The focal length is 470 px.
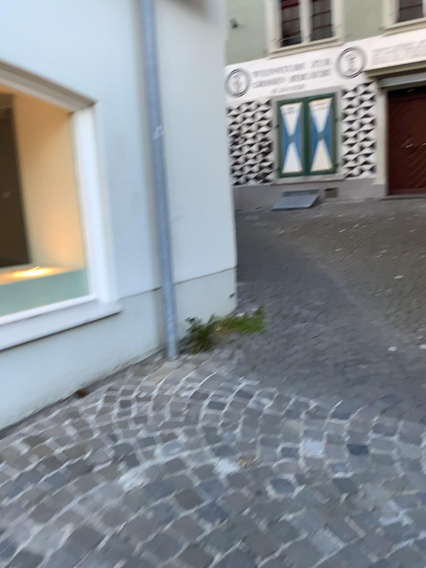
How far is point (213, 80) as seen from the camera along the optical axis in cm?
340

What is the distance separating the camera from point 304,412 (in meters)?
2.39

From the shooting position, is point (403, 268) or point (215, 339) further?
point (403, 268)

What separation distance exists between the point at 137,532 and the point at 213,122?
8.83 feet

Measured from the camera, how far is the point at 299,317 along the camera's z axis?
3676 mm

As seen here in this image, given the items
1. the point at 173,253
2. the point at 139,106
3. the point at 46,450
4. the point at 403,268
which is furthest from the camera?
the point at 403,268

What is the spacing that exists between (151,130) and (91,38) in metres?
0.62

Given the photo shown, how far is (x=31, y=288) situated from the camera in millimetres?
2533

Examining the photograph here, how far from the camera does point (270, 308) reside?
3.86 metres

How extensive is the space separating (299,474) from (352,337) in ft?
5.17

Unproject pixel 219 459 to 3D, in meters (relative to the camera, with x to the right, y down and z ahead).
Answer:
(0.03, 0.77, 2.00)

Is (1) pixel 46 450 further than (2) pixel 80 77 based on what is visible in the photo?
No

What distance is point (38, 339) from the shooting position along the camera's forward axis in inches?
93.8

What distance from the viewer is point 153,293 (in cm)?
306

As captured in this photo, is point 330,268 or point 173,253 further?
point 330,268

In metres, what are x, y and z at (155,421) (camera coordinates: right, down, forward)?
(-0.28, 0.70, 2.31)

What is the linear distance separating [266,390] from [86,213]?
4.67 ft

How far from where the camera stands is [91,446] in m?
2.12

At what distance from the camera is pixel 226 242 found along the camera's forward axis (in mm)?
3539

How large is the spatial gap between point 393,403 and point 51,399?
1.75m

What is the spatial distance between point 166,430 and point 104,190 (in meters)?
1.36

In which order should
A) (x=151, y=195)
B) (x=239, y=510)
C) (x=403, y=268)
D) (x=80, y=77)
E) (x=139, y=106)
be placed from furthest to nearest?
(x=403, y=268) → (x=151, y=195) → (x=139, y=106) → (x=80, y=77) → (x=239, y=510)

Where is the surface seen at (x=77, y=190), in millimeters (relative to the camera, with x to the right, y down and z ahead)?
(-769, -497, 2703)
